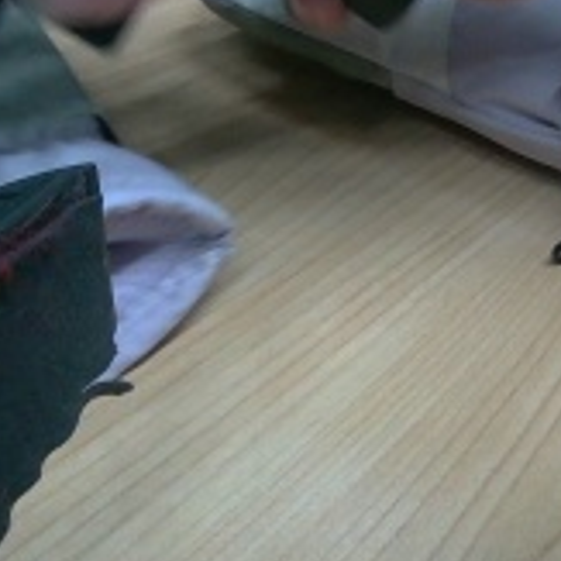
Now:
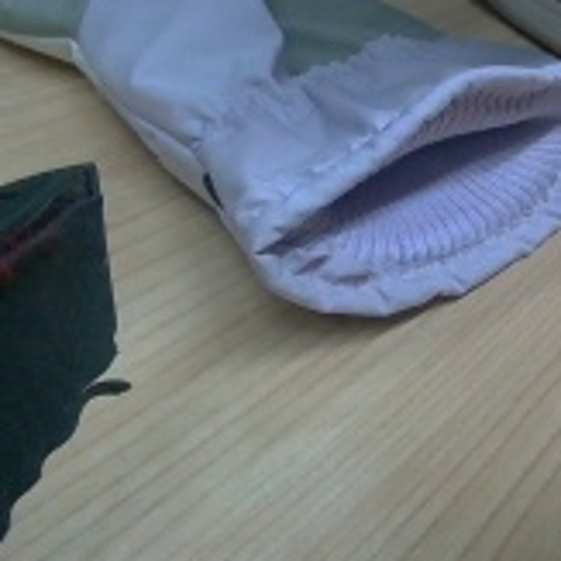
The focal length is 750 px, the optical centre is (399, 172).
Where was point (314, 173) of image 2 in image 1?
moved
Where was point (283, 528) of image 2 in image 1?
[252, 537]
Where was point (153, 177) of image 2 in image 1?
hidden
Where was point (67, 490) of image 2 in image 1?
[33, 509]
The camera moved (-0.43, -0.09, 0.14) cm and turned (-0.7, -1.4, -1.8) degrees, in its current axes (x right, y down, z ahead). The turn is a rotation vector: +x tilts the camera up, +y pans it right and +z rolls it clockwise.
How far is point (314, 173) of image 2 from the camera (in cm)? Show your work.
In image 1: it moved, so can't triangulate
Depth ≈ 15.8 cm
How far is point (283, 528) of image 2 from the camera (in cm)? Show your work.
In image 1: (252, 537)
Lens distortion: small
Without the rotation = (252, 537) rotated by (0.7, 1.4, 1.8) degrees = (261, 520)
Parallax in x = 261 − 283 = -22 px
Pixels from centre = 261 − 399 = -138 px
Depth = (focal length × move right − pixels from centre × move ahead) ÷ parallax = (750 × (-0.43) − (-138) × 0.14) ÷ (-22) = (-322.5 − (-19.32)) ÷ (-22) = -303.18 ÷ (-22) = 13.8 cm
